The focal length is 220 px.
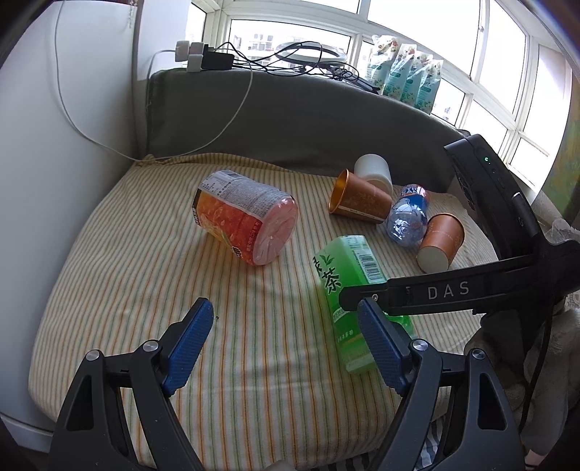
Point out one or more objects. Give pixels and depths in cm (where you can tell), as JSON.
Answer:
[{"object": "grey backrest", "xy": [290, 116], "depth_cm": 39.7}, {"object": "white appliance", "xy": [54, 181]}, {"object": "green cup", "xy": [354, 266], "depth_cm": 18.4}]

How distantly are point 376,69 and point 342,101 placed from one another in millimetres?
272

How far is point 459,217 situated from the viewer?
426 mm

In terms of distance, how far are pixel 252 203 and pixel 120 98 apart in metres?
0.414

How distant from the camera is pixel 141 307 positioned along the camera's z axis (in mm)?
181

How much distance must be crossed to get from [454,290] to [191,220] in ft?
0.968

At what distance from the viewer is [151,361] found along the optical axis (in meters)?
0.062

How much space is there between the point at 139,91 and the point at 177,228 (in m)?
0.364

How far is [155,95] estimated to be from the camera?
333mm

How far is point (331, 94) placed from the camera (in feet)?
1.221

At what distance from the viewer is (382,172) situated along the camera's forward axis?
0.346 metres

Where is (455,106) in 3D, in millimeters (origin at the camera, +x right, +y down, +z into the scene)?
(1161, -921, 983)

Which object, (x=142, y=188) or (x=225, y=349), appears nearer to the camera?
(x=225, y=349)

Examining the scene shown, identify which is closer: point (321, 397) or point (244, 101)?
point (321, 397)

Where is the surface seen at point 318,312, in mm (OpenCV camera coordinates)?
(32, 72, 214)

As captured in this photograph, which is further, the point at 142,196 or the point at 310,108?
the point at 310,108

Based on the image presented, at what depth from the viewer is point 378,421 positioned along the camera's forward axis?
0.439 feet

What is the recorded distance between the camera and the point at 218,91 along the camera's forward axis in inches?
13.80
